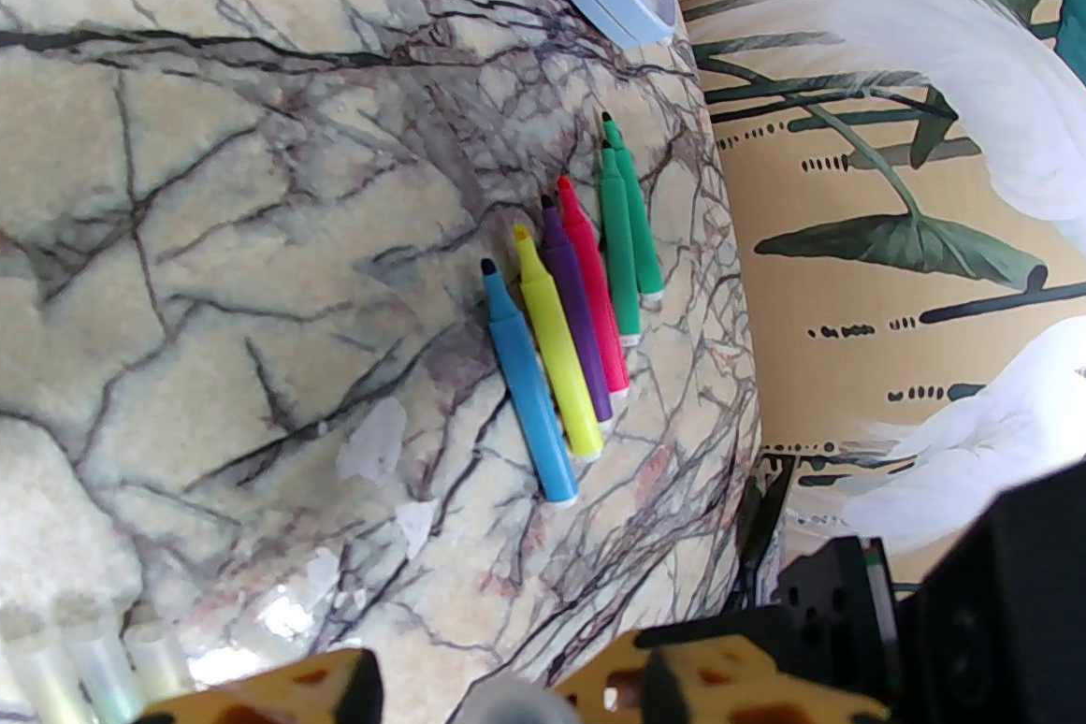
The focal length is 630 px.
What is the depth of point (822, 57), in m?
0.541
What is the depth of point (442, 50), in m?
0.247
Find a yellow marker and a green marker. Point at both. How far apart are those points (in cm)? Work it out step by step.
Yellow marker: pixel (543, 303), depth ~ 27.9 cm
Green marker: pixel (650, 281), depth ~ 38.3 cm
Gap across the image ~ 7.7 cm
Depth gap = 38.3 - 27.9 = 10.4 cm
Total distance = sqrt(gap across the image**2 + depth gap**2) = sqrt(7.7**2 + 10.4**2) = 12.9 cm
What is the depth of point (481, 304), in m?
0.263
